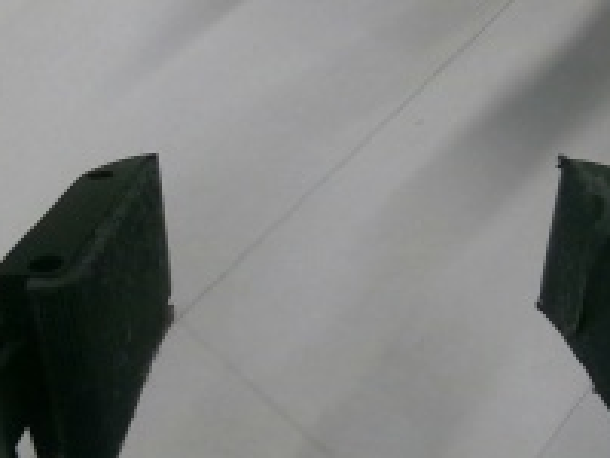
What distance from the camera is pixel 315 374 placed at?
0.169 metres

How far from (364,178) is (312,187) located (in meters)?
0.016

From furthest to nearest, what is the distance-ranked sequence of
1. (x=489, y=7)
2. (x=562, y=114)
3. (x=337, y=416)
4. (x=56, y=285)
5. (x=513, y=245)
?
(x=489, y=7), (x=562, y=114), (x=513, y=245), (x=337, y=416), (x=56, y=285)

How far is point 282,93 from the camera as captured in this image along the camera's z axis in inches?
8.67

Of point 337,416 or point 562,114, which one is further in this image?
point 562,114

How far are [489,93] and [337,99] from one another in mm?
49

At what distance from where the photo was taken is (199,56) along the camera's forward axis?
0.762 feet

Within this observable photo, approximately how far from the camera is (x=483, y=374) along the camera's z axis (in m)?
0.164

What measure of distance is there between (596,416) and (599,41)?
0.416ft

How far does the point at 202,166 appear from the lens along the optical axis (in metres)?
0.208

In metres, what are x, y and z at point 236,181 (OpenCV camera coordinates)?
(-0.021, -0.014, 0.203)

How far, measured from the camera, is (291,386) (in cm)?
16.8

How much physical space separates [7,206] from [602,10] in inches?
8.05

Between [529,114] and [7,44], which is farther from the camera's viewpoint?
[7,44]

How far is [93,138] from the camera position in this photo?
21.7cm

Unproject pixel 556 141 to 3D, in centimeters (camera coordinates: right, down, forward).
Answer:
(7.6, -2.6, 20.0)

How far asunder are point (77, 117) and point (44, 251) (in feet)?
0.505

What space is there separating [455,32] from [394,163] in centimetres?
5.9

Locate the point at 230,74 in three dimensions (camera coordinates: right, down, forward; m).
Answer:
(-0.025, -0.051, 0.227)

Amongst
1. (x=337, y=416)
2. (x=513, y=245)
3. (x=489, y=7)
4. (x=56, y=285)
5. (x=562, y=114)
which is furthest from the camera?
(x=489, y=7)

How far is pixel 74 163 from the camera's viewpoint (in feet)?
0.697

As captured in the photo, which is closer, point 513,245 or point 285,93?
point 513,245

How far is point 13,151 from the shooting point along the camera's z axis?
21.8 centimetres
